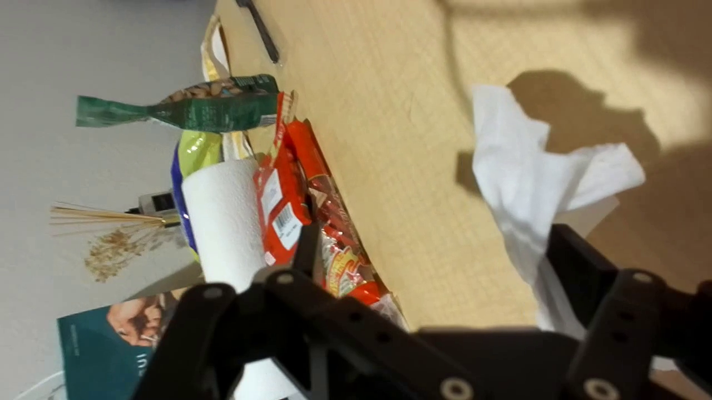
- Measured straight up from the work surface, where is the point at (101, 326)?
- ~216 mm.
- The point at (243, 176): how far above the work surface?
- ~42 mm.
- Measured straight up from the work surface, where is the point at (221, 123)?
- ~69 mm.
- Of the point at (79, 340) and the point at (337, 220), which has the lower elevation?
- The point at (337, 220).
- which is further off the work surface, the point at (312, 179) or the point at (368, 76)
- The point at (312, 179).
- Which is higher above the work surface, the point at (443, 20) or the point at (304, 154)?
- The point at (304, 154).
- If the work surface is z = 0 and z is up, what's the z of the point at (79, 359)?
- ~247 mm.
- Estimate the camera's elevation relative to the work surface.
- ~206 mm.
